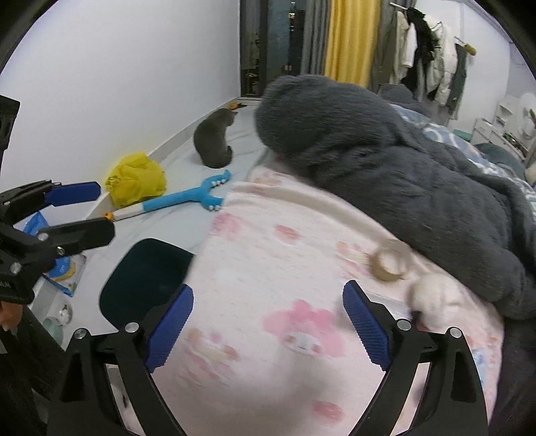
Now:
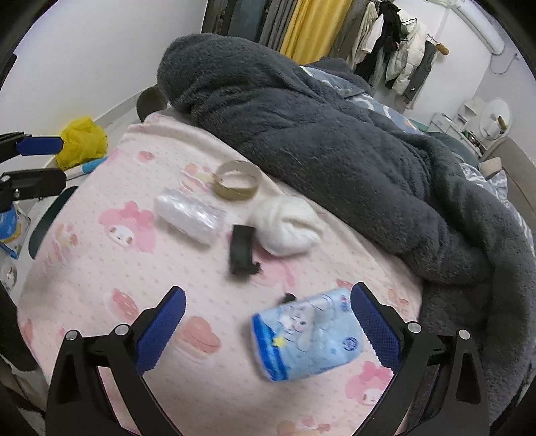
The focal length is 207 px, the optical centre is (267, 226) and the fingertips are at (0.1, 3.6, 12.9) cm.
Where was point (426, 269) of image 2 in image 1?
[510, 311]
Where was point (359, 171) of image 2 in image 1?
[480, 242]
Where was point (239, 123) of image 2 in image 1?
[379, 193]
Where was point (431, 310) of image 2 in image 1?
[509, 342]
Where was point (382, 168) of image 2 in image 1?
[489, 231]
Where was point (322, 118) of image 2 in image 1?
[440, 181]
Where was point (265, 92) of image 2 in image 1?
[392, 154]
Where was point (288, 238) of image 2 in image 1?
[447, 318]
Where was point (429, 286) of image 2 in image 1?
[509, 322]
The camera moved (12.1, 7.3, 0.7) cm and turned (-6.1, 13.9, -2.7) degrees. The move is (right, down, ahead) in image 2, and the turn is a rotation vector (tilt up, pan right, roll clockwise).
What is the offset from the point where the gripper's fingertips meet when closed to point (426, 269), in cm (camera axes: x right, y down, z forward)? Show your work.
Match in image 1: (510, 311)
Lens distortion: too large to triangulate
Depth ~ 19.5 cm
Right of the camera ~ 19.7 cm
Down from the camera ~ 5.3 cm
From the fingertips = (right, down, depth) - fingertips = (19.7, 5.3, 19.5) - (0.1, 3.6, 12.9) = (19.6, 1.7, 6.6) cm
Between the fingers? no
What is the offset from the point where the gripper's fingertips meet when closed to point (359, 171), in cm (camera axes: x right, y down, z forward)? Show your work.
Match in image 1: (480, 242)
Lens distortion: too large to triangulate
Depth ~ 20.7 cm
Right of the camera ~ 10.2 cm
Down from the camera ~ -6.0 cm
From the fingertips = (right, down, depth) - fingertips = (10.2, -6.0, 20.7) - (0.1, 3.6, 12.9) = (10.1, -9.6, 7.8) cm
Between the fingers? no
